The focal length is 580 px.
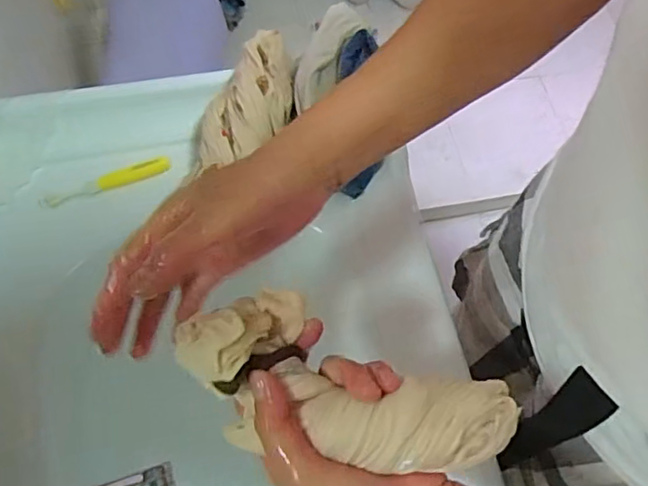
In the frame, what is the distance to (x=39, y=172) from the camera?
1.863ft

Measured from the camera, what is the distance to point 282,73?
56.4 cm

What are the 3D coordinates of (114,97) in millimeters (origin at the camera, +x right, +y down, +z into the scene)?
(-205, -143, 572)

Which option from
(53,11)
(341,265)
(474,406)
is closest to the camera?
(474,406)

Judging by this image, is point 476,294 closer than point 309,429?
No

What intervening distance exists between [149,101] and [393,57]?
12.15 inches

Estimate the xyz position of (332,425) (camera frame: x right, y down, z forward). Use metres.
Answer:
(0.005, 0.097, 0.310)

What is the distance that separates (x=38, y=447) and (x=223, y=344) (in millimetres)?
332

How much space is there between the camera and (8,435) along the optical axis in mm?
521

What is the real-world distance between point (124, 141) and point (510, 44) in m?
0.385

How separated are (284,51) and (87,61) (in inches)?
52.04

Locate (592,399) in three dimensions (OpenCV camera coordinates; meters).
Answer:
(0.169, 0.099, 0.368)

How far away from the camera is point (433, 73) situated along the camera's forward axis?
1.174 feet

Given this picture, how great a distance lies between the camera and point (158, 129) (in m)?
0.585

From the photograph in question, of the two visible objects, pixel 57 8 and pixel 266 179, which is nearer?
pixel 266 179

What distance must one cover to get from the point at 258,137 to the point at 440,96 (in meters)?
0.211

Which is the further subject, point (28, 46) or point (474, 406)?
point (28, 46)

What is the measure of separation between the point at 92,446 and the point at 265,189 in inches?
13.87

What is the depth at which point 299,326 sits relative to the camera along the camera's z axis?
0.335m

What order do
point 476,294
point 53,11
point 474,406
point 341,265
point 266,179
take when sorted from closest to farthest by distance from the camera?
point 474,406
point 266,179
point 341,265
point 476,294
point 53,11

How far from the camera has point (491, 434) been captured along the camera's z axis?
304 mm

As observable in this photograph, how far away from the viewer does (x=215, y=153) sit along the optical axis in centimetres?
52.9

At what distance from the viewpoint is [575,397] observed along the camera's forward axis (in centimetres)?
37.9
